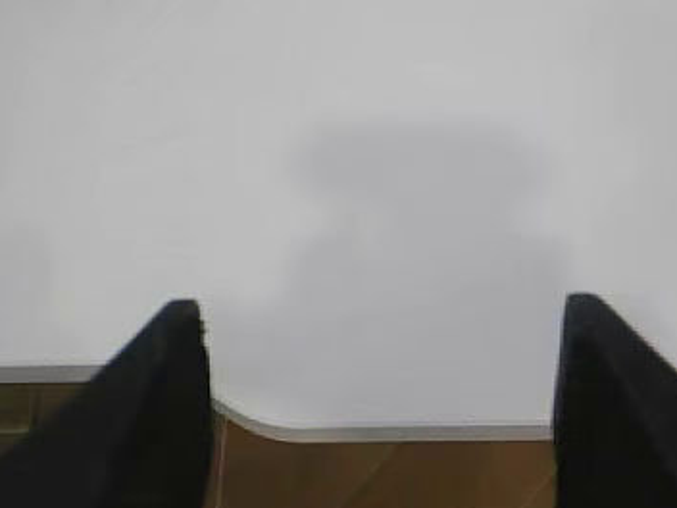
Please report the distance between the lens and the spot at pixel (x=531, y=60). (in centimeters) approximately 42.8 cm
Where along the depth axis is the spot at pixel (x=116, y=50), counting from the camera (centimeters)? approximately 43.8 cm
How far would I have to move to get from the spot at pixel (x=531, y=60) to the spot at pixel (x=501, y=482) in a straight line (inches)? approximately 29.6 in
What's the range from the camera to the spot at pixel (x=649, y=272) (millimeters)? approximately 377 mm
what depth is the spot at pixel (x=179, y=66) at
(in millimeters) approximately 433 mm
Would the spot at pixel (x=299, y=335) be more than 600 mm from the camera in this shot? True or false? false
